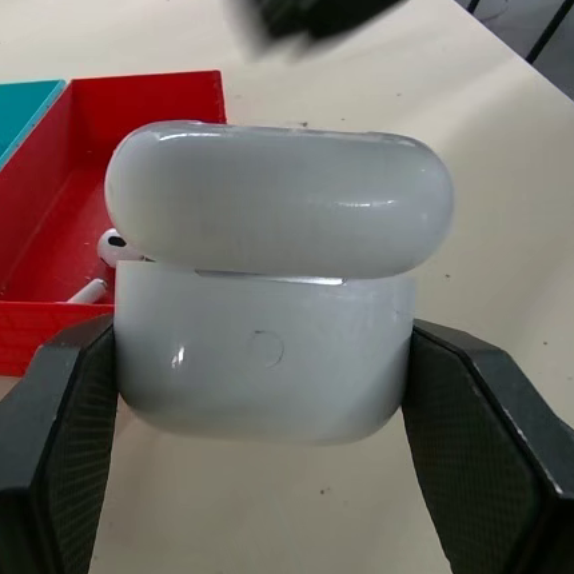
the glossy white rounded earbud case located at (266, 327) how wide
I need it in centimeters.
5.1 centimeters
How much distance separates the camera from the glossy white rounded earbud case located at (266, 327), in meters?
0.084 meters
